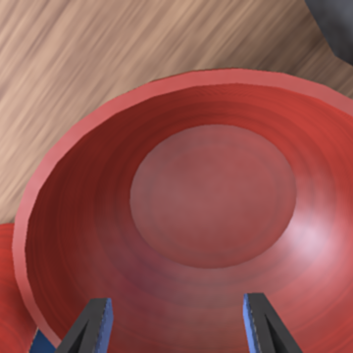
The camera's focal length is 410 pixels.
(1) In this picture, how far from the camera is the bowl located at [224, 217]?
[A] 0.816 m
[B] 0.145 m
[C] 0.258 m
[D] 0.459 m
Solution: B
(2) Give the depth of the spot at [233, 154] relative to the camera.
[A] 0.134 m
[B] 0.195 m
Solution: A
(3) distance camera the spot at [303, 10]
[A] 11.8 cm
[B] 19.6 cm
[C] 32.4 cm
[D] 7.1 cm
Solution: A
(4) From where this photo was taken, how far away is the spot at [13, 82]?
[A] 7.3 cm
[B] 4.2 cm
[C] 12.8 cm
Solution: C
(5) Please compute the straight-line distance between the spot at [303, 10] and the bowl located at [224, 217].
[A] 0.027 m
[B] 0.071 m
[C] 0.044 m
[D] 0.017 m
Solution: B
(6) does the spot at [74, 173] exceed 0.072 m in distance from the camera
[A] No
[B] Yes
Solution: B
